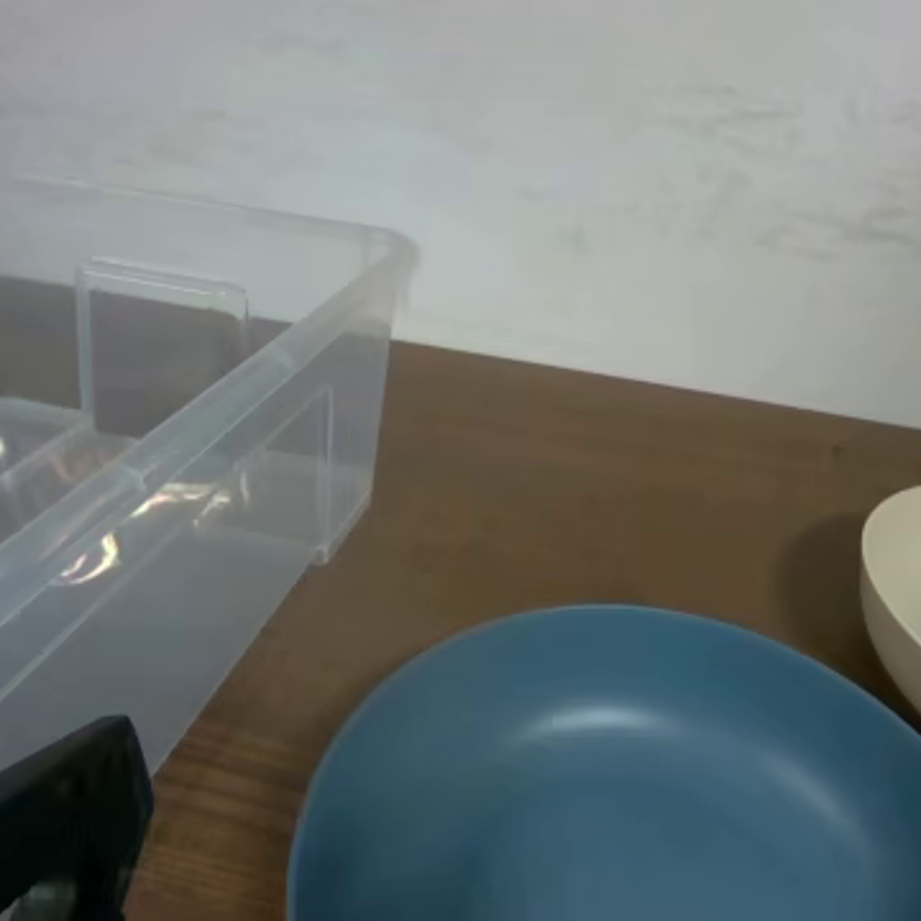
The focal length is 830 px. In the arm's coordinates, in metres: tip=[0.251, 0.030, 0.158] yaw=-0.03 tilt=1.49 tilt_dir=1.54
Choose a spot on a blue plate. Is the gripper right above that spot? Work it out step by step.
Blue plate: pixel (617, 781)
Where the gripper would land: below the picture
Gap right in the picture ≈ 0.045 m
Gap up in the picture ≈ 0.142 m
Picture right, in the arm's axes = (cos(yaw), sin(yaw)) = (cos(-0.03), sin(-0.03)) = (1.000, -0.030)
Picture up, in the arm's axes = (-sin(yaw), cos(yaw)) = (0.030, 1.000)
Move = gap right × picture right + gap up × picture up = 0.045 × (1.000, -0.030) + 0.142 × (0.030, 1.000) = (0.049, 0.141) m
Goal = tip + move = (0.251, 0.030) + (0.049, 0.141) = (0.300, 0.171) m
Length of the move = √(0.049² + 0.141²) = 0.149 m
Lined up (within 0.02 m)? 0.149 ≥ 0.02, so no
